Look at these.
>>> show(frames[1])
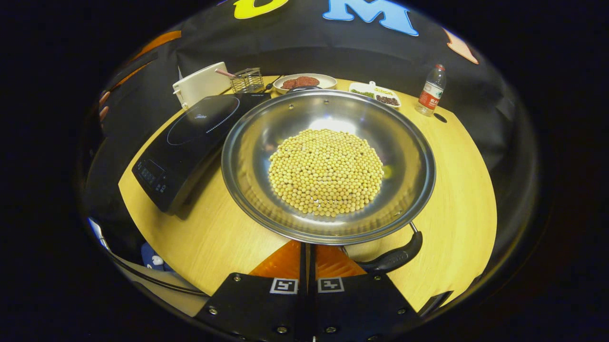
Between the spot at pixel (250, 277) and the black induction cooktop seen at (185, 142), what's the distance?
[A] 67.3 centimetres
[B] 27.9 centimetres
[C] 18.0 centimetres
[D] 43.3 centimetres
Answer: [B]
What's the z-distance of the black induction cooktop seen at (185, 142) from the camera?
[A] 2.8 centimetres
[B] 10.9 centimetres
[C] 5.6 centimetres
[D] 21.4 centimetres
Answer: [D]
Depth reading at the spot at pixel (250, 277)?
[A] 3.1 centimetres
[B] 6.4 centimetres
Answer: [B]
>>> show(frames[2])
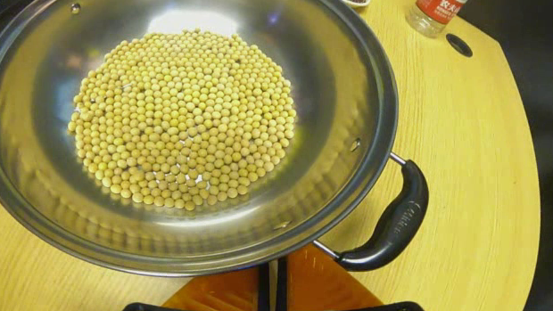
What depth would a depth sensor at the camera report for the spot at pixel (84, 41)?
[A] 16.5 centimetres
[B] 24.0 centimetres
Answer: [A]
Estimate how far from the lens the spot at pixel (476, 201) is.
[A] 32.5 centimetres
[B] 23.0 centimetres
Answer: [B]
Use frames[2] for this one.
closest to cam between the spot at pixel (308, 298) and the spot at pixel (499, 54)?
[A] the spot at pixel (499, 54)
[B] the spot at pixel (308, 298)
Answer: [B]
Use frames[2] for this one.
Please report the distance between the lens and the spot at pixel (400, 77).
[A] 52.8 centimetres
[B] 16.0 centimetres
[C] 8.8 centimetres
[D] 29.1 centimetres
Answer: [D]
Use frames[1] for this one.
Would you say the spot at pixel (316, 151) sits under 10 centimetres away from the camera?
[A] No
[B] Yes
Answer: [A]
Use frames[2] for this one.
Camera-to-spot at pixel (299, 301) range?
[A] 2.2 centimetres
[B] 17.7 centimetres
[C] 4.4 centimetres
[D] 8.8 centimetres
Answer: [D]
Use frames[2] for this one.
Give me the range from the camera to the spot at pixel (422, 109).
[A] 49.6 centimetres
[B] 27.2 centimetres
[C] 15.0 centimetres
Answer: [B]
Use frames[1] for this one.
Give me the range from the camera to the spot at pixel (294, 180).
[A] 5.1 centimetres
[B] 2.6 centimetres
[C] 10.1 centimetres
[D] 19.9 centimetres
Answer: [D]
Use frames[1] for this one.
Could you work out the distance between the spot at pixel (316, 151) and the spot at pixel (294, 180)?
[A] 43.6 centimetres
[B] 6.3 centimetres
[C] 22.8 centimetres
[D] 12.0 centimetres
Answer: [B]
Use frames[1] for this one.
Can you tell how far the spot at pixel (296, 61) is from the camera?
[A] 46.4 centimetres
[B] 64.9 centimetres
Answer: [A]
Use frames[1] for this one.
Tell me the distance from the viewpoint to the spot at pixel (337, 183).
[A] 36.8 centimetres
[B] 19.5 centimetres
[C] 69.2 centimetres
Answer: [B]
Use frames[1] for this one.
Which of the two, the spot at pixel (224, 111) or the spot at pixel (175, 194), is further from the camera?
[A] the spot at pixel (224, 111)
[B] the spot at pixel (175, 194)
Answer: [A]
